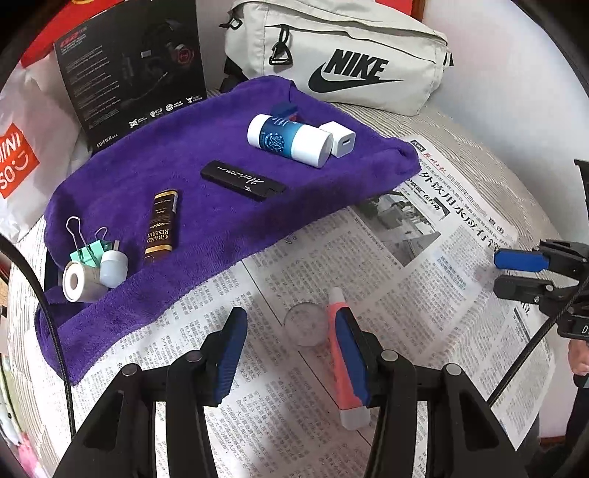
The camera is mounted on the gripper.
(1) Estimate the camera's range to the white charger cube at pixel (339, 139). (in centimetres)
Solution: Approximately 18.6 cm
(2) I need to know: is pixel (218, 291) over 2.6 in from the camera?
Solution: Yes
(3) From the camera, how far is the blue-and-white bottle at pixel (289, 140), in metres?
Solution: Approximately 0.177 m
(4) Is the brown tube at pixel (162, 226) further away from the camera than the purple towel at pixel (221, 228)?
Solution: Yes
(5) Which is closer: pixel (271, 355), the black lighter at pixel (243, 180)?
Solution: Pixel (271, 355)
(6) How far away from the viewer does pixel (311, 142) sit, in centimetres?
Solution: Approximately 17.2 cm
